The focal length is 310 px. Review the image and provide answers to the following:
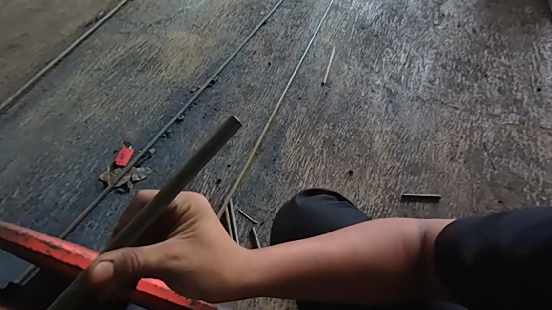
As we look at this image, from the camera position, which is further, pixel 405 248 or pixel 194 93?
pixel 194 93

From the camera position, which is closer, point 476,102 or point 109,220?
point 109,220

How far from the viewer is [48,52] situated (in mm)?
1275

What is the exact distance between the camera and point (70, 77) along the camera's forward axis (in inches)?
46.79

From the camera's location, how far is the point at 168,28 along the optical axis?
136.9 centimetres

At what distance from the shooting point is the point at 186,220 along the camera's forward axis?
243 millimetres

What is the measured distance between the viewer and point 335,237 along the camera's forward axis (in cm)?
31.5

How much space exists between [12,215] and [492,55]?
5.868ft

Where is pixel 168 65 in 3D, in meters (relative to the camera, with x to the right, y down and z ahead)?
(-0.426, -0.357, 1.228)

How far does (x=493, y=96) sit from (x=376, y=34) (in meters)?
0.54

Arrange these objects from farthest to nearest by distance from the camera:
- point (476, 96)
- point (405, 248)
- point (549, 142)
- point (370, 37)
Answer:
1. point (370, 37)
2. point (476, 96)
3. point (549, 142)
4. point (405, 248)

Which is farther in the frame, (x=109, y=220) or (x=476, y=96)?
(x=476, y=96)

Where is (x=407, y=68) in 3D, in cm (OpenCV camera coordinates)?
(53.1, -34.6, 120.7)

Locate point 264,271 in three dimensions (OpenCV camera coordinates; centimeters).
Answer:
(-1.0, 9.8, 26.0)

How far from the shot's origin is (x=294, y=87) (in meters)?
1.14

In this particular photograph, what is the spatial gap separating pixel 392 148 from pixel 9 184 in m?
1.18

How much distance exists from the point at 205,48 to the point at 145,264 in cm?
120.8

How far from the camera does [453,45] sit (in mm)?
1276

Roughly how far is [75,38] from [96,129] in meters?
0.55

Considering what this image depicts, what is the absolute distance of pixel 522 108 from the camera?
1.08m

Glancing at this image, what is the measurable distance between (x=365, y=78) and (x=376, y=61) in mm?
119

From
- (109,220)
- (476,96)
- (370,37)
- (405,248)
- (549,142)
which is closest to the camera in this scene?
(405,248)

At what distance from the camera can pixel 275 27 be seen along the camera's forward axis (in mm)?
1361
